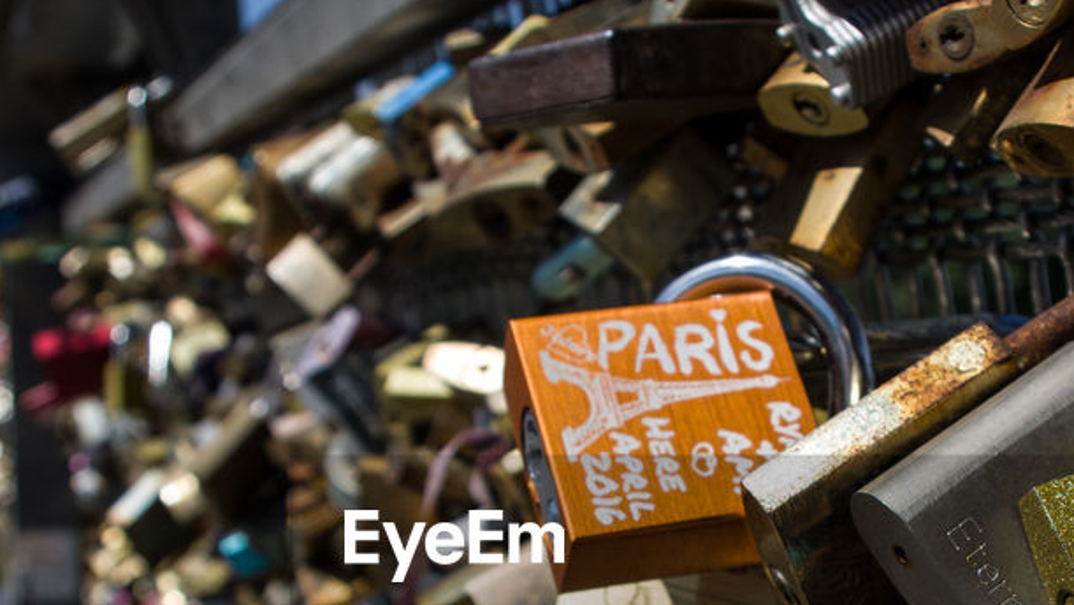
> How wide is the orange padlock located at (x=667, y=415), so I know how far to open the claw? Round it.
~0.05 metres
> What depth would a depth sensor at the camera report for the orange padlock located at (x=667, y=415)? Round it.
~0.34 metres
